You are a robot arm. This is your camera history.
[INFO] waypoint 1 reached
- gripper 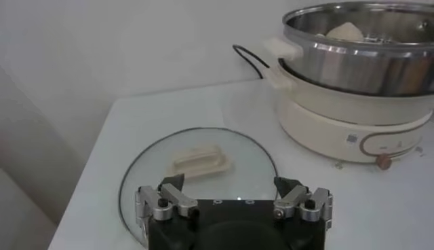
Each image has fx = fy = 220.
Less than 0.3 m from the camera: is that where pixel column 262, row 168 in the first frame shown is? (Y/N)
N
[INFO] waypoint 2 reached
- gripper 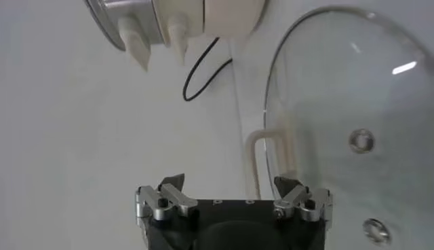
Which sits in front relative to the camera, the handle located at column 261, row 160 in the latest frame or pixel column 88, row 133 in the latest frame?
the handle located at column 261, row 160 in the latest frame
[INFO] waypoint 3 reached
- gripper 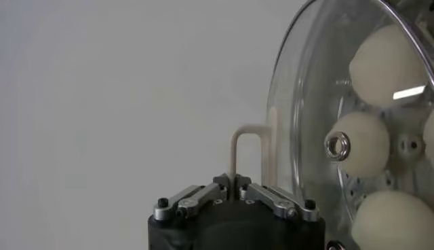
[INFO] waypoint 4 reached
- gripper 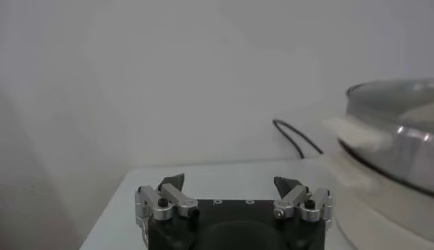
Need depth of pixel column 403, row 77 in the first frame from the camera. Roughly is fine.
0.30 m
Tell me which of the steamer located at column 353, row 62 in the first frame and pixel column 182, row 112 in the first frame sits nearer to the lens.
the steamer located at column 353, row 62 in the first frame
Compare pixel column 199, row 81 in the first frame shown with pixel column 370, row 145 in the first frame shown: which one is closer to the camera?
pixel column 370, row 145 in the first frame shown
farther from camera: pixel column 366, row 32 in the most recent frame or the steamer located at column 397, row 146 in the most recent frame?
pixel column 366, row 32 in the most recent frame
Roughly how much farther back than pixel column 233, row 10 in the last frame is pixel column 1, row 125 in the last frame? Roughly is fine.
0.08 m
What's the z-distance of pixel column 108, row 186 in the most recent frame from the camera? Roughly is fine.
0.60 m
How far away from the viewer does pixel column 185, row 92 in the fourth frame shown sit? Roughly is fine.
0.52 m
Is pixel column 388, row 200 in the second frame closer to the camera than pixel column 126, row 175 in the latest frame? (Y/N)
Y
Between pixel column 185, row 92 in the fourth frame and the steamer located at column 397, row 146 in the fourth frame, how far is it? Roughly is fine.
0.40 m
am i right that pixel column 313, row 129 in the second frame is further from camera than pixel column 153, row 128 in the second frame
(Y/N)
N
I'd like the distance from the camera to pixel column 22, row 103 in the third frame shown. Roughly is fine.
0.51 m
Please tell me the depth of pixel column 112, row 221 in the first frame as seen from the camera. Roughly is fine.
0.36 m
